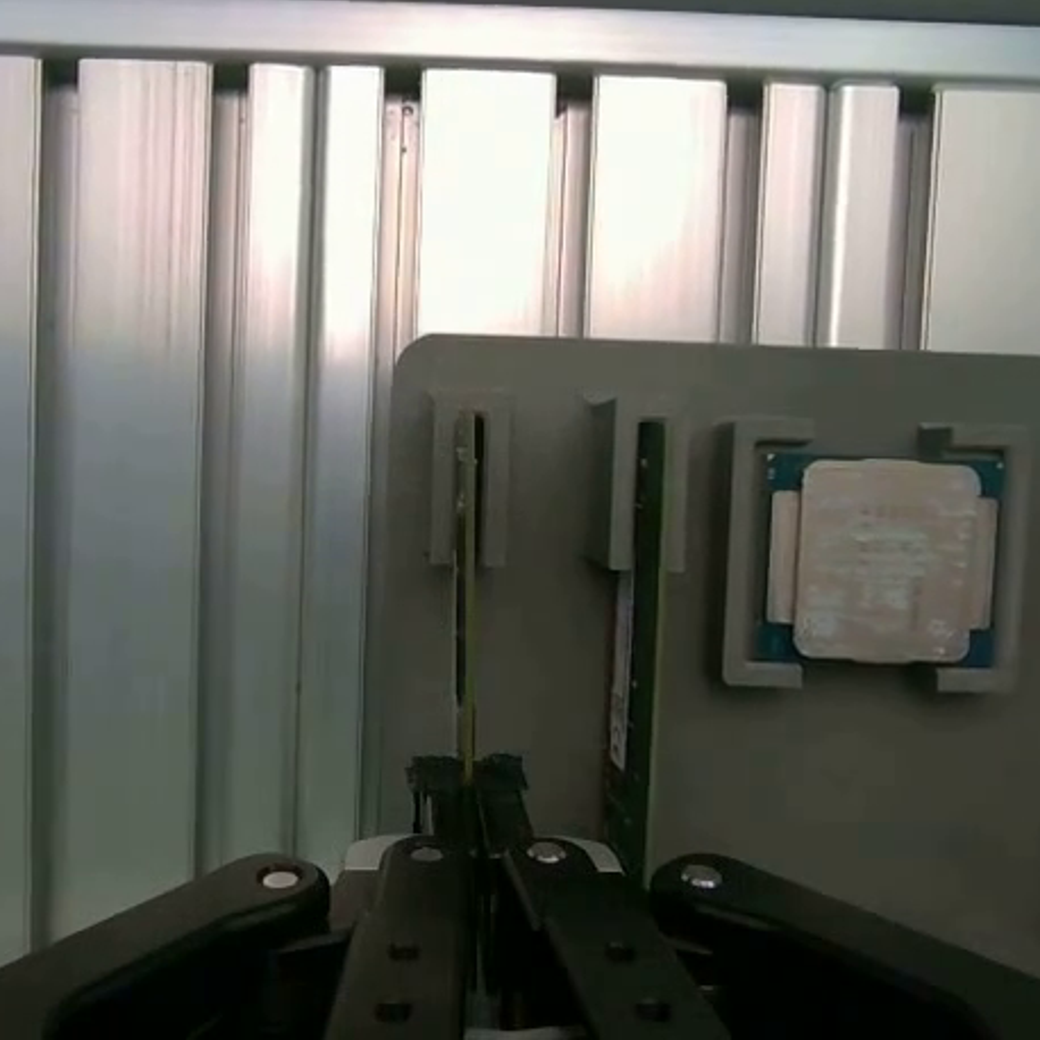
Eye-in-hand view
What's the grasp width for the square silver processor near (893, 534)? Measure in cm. 4.8cm.
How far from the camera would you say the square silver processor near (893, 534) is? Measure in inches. 7.5in.
